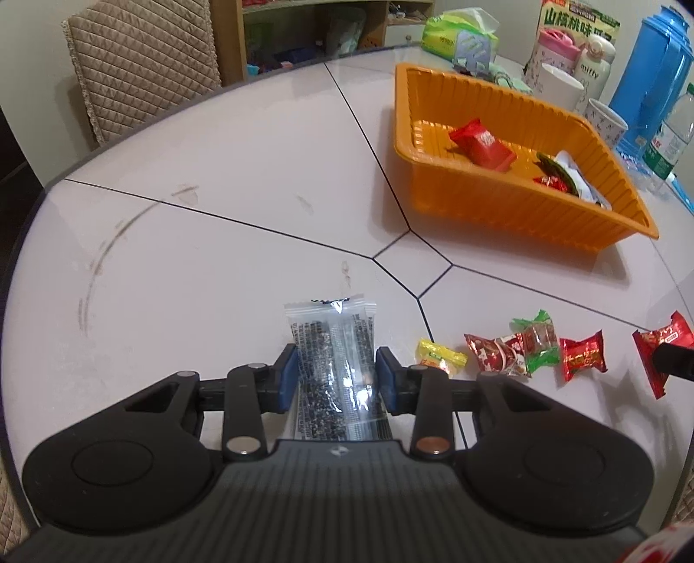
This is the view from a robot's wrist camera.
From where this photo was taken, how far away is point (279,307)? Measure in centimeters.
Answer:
Roughly 21.1cm from the viewpoint.
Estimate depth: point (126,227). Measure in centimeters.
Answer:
24.4cm, roughly.
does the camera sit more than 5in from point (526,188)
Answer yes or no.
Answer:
yes
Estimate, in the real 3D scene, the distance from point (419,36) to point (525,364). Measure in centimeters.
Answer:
Approximately 140.9cm.
